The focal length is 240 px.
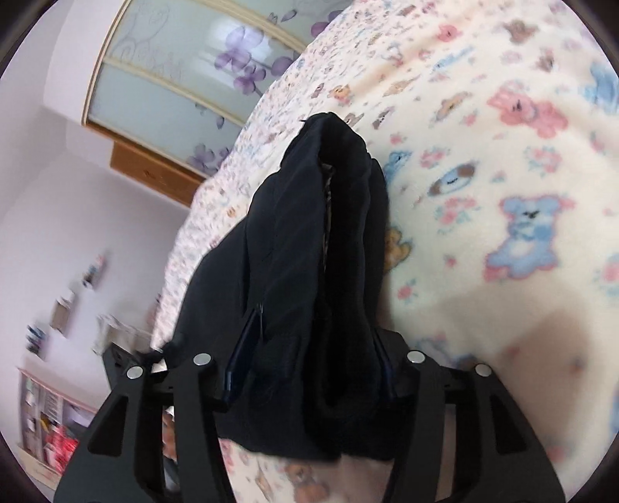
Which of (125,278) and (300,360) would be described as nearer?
(300,360)

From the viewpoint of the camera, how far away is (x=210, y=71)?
4.687 feet

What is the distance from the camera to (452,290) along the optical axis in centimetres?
7.6

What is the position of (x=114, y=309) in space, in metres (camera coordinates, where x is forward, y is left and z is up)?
(1.874, 2.082, -0.608)

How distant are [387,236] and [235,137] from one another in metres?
2.244

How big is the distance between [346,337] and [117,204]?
354.3 centimetres

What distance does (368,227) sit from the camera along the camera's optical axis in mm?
112

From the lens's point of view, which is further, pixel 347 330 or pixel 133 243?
pixel 133 243

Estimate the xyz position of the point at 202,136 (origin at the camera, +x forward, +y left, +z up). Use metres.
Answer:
(1.918, 1.004, 1.099)

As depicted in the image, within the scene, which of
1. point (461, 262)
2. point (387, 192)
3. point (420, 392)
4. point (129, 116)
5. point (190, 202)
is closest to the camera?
point (420, 392)

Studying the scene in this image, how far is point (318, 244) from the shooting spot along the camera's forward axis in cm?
9.4

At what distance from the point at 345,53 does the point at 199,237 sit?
72.8cm

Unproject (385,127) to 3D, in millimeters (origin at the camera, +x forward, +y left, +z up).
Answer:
(156, -58, 94)

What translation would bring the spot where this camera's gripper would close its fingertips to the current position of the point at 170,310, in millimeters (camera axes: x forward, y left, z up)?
(606, 498, -170)

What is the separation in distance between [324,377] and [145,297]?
9.371ft

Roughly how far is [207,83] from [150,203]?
6.691 ft

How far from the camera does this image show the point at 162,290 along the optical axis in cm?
238.4

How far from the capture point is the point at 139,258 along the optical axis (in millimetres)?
2364

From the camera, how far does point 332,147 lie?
0.399ft

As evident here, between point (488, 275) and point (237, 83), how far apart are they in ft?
7.042

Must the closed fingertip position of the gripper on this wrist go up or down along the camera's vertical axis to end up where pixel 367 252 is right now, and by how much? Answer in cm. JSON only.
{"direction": "up", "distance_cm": 3.7}

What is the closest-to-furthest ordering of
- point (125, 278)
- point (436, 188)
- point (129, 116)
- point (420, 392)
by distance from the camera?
point (420, 392)
point (436, 188)
point (129, 116)
point (125, 278)

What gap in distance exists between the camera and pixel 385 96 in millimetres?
170

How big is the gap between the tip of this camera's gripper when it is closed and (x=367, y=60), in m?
0.305

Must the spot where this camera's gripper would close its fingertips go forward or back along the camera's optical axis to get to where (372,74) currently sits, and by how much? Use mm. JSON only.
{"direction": "forward", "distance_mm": 73}

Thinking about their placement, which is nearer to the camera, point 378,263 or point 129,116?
point 378,263

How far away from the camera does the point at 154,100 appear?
1.519m
